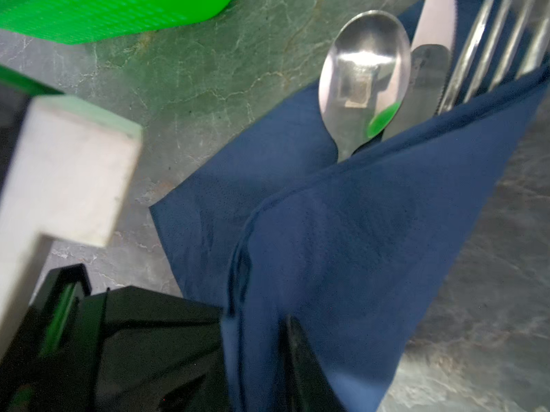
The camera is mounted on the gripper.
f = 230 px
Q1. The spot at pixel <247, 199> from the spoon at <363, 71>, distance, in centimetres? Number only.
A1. 7.9

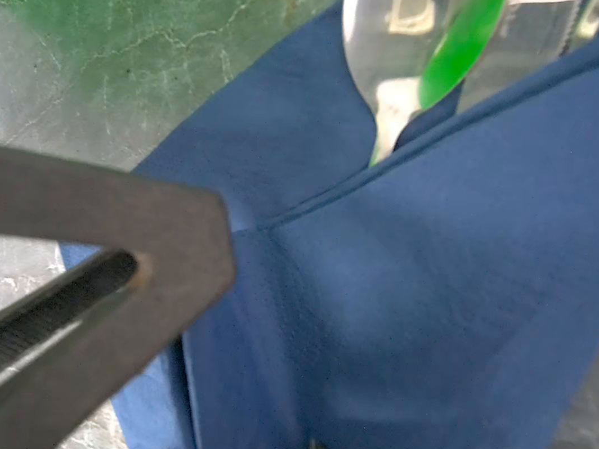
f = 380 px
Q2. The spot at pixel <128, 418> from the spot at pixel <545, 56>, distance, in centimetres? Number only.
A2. 16.0

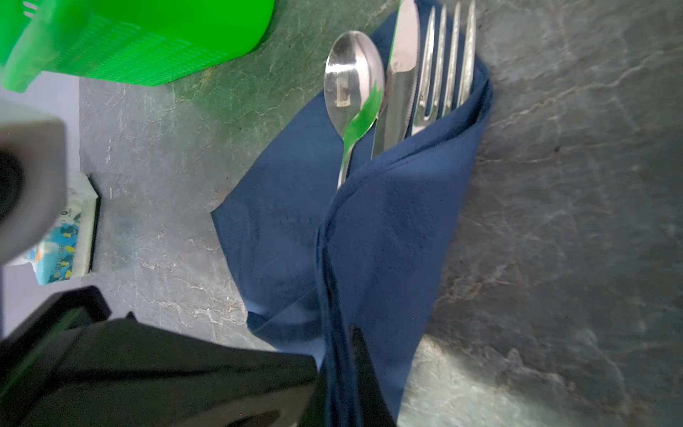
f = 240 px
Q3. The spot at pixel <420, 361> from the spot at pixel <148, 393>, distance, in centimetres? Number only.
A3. 10.7

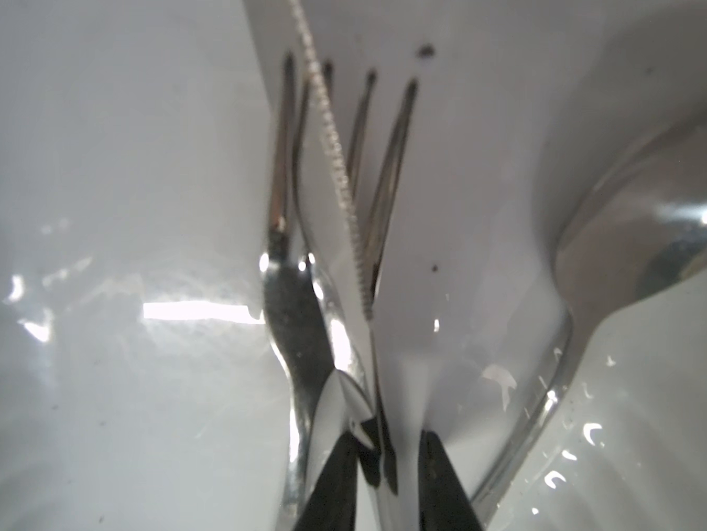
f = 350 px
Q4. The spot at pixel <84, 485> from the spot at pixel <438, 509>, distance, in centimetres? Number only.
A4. 9.8

